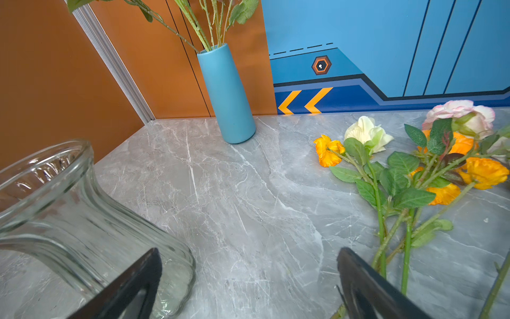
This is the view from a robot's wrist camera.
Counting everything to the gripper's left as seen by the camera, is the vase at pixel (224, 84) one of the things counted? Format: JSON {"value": "yes"}
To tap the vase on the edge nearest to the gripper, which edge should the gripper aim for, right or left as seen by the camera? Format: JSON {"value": "right"}
